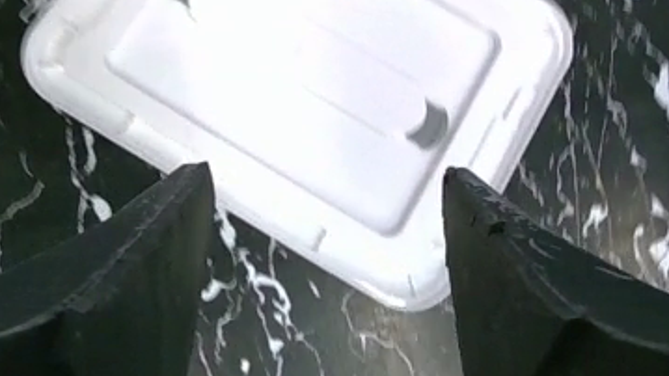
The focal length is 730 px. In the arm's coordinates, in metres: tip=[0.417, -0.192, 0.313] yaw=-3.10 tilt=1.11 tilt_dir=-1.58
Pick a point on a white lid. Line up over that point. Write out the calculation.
White lid: at (267, 25)
Spot straight below the gripper: (279, 236)
Error right in the image ≈ -0.012 m
Error up in the image ≈ 0.132 m
Image right, in the arm's axes = (cos(yaw), sin(yaw)) = (cos(-3.10), sin(-3.10)) = (-0.999, -0.042)
Image up, in the arm's axes = (-sin(yaw), cos(yaw)) = (0.042, -0.999)
Move = error right · image right + error up · image up = -0.012 · (-0.999, -0.042) + 0.132 · (0.042, -0.999) = (0.018, -0.131) m
Goal = tip + move = (0.417, -0.192) + (0.018, -0.131) = (0.435, -0.323) m
Length of the move = √(0.018² + (-0.131)²) = 0.132 m
Lined up already (within 0.02 m)? 0.132 ≥ 0.02, so no
